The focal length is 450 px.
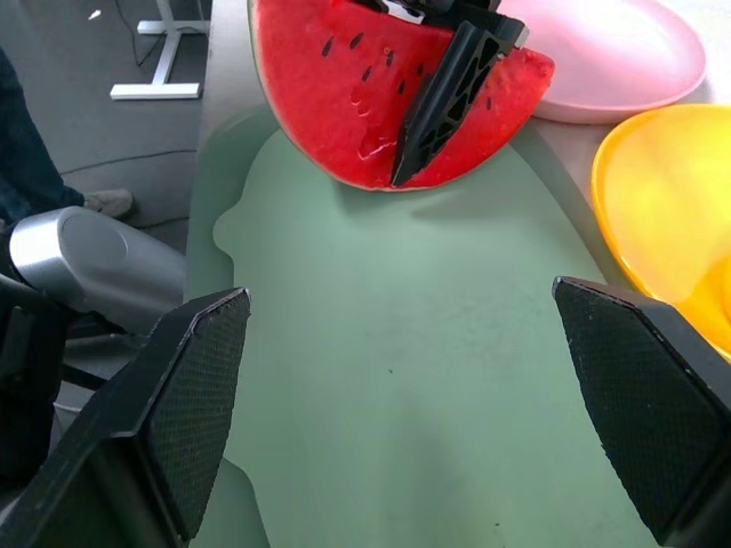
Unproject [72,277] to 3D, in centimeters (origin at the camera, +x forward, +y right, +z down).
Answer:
(35.1, -22.5, 0.4)

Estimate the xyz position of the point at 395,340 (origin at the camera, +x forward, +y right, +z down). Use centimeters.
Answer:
(19.8, 1.6, 3.0)

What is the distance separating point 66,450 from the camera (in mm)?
54

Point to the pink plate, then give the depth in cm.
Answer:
(621, 58), 33.4 cm

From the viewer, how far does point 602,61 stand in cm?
33.2

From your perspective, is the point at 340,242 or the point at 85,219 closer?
the point at 340,242

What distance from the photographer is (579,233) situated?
9.31 inches

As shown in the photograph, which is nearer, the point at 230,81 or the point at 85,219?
the point at 230,81

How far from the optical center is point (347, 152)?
21.6cm

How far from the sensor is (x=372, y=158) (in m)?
0.224

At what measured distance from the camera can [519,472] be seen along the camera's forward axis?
0.169 meters

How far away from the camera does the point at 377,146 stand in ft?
0.726

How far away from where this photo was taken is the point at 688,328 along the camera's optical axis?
0.070 m

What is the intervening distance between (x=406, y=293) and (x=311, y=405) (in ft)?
0.222

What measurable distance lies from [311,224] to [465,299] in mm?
87

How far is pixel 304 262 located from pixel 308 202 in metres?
0.039

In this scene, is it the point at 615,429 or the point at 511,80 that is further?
the point at 511,80

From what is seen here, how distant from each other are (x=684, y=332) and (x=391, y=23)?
0.172m
